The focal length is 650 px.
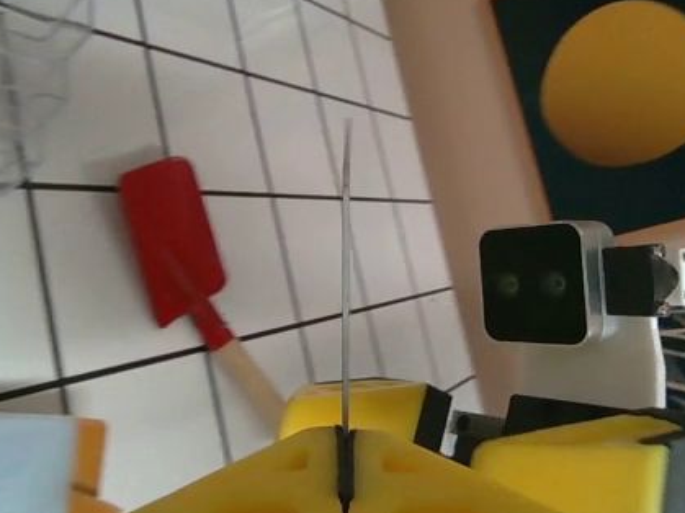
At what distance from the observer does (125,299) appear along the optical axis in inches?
14.08

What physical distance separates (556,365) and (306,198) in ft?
1.103

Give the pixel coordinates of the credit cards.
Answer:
(345, 240)

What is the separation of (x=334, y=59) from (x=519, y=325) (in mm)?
460

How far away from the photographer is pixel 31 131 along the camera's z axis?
0.331 meters

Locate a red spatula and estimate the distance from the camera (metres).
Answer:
[177,249], 0.383 metres

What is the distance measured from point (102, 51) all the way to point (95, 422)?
0.715ft

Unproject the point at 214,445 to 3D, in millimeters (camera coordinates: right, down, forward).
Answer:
(-76, 112, 388)

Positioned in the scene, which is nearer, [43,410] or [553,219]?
[43,410]

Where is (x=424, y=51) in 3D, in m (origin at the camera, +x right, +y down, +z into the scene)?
(0.103, -0.258, 0.803)

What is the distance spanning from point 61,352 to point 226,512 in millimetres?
278

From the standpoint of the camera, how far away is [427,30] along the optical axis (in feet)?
2.626

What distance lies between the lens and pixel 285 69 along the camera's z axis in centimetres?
54.9

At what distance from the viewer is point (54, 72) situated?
351mm

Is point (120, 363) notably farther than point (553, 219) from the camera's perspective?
No

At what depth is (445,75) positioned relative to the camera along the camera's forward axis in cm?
79.0

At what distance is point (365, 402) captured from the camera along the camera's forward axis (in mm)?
205

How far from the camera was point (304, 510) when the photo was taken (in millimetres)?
70

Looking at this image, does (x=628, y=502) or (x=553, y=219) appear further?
(x=553, y=219)
